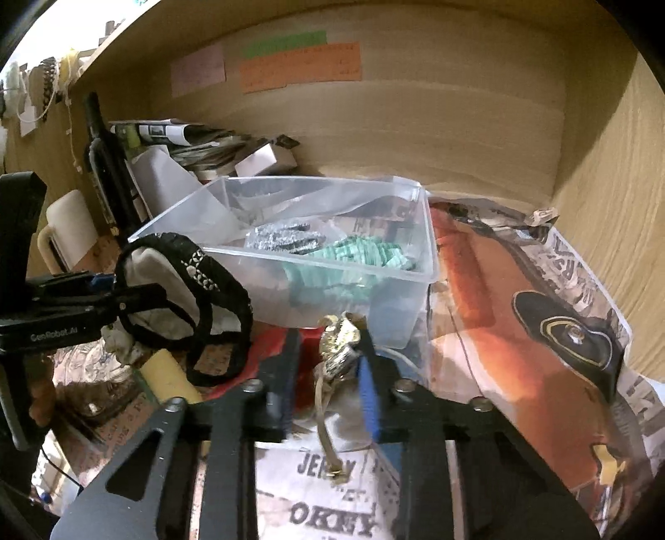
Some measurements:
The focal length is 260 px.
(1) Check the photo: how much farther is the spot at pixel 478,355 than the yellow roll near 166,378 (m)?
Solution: 0.044 metres
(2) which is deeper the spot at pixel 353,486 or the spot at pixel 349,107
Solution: the spot at pixel 349,107
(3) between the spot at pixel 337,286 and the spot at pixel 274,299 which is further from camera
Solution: the spot at pixel 274,299
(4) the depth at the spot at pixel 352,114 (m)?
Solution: 0.326 metres
